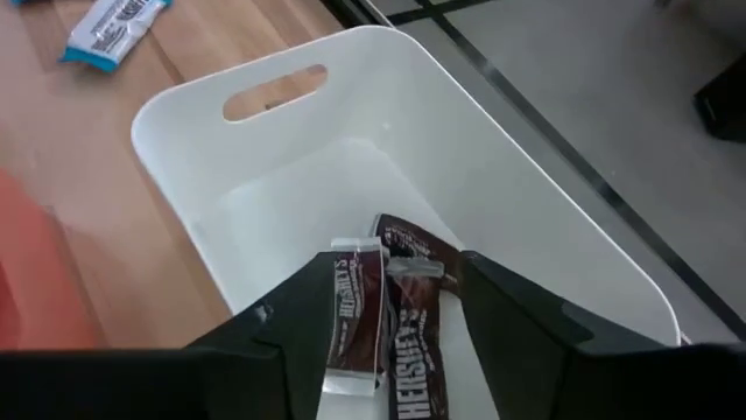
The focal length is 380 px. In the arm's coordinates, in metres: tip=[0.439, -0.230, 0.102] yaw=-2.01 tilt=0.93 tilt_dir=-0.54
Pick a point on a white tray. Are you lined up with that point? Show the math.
White tray: at (490, 165)
Spot straight below the gripper: (370, 337)
Error right in the image ~ 0.051 m
Error up in the image ~ 0.074 m
Image right, in the arm's axes = (cos(yaw), sin(yaw)) = (cos(-2.01), sin(-2.01)) = (-0.425, -0.905)
Image up, in the arm's axes = (-sin(yaw), cos(yaw)) = (0.905, -0.425)
Move = error right * image right + error up * image up = 0.051 * (-0.425, -0.905) + 0.074 * (0.905, -0.425) = (0.045, -0.078) m
Target = tip + move = (0.439, -0.230) + (0.045, -0.078) = (0.484, -0.308) m
Length of the move = sqrt(0.045**2 + (-0.078)**2) = 0.090 m
Lined up (within 0.02 m)? 0.090 >= 0.02, so no
